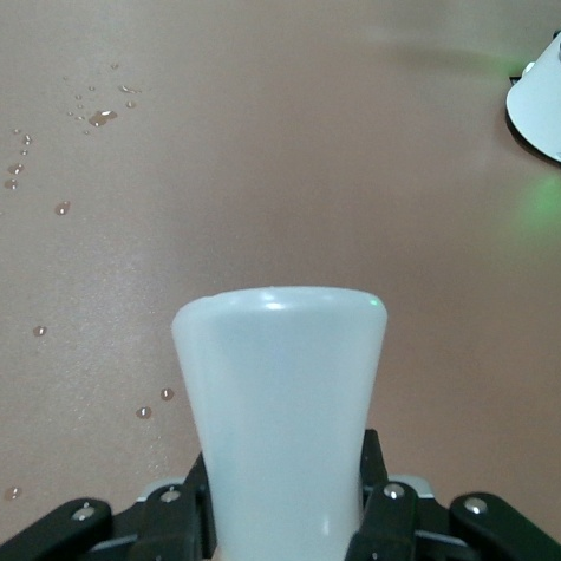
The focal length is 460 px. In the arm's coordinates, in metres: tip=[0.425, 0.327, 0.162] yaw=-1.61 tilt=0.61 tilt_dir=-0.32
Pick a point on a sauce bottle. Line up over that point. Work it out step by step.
Sauce bottle: pixel (280, 412)
Where the gripper would land: (293, 451)
Offset right in the image: about -0.009 m
Offset up in the image: about 0.005 m
Image right, in the arm's axes = (cos(yaw), sin(yaw)) = (cos(-1.61), sin(-1.61)) = (-0.039, -0.999)
Image up, in the arm's axes = (-sin(yaw), cos(yaw)) = (0.999, -0.039)
Move = offset right * image right + offset up * image up = -0.009 * (-0.039, -0.999) + 0.005 * (0.999, -0.039) = (0.005, 0.009) m
Target = tip + move = (0.425, 0.327) + (0.005, 0.009) = (0.430, 0.336) m
Distance to move = sqrt(0.005^2 + 0.009^2) = 0.010 m
Lined up before the move (within 0.02 m)? 0.010 < 0.02, so yes
